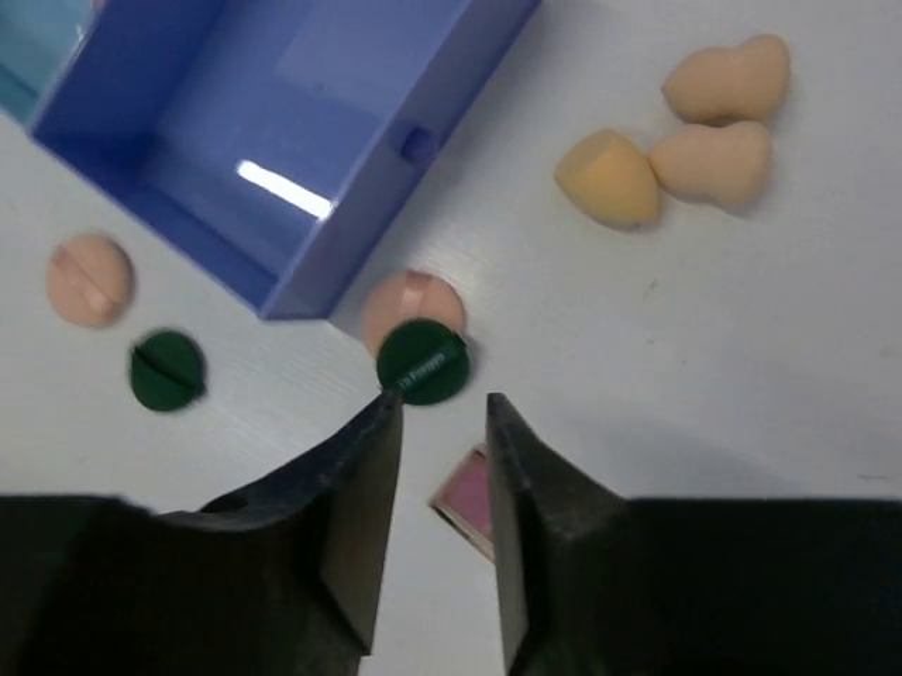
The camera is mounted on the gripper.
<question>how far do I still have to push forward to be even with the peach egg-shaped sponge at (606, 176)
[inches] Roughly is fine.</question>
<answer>6 in</answer>
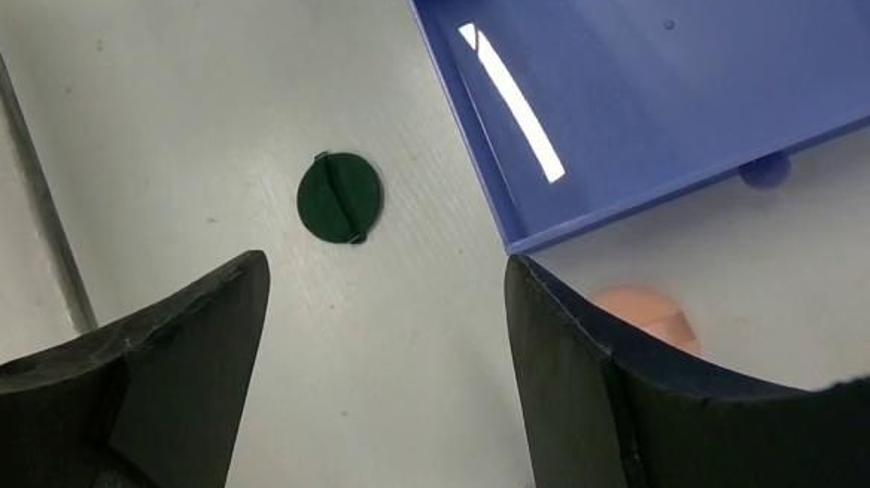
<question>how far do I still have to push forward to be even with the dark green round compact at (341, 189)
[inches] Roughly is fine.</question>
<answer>6 in</answer>
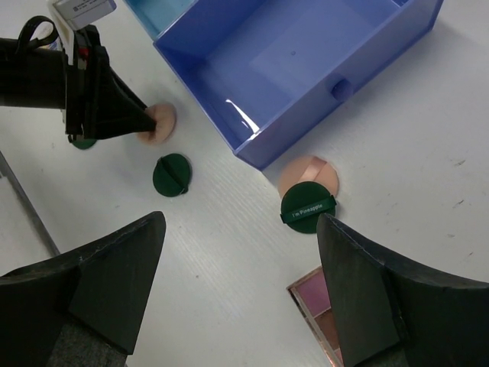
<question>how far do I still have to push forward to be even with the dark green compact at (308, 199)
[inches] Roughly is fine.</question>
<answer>4 in</answer>
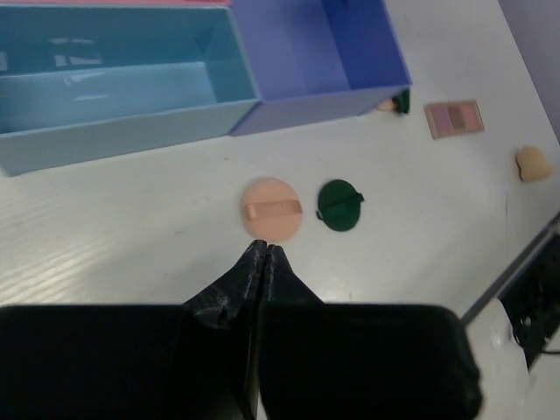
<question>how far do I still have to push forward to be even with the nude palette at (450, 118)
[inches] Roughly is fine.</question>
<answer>12 in</answer>
